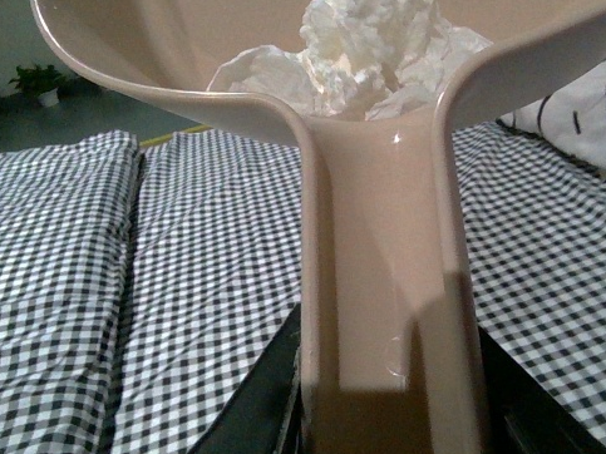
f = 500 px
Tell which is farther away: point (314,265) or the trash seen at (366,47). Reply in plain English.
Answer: Depth comparison of point (314,265) and the trash seen at (366,47): the farther is the trash seen at (366,47).
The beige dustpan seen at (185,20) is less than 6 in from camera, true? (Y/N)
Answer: N
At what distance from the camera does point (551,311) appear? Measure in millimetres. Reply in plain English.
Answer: Point (551,311) sits 578 mm from the camera.
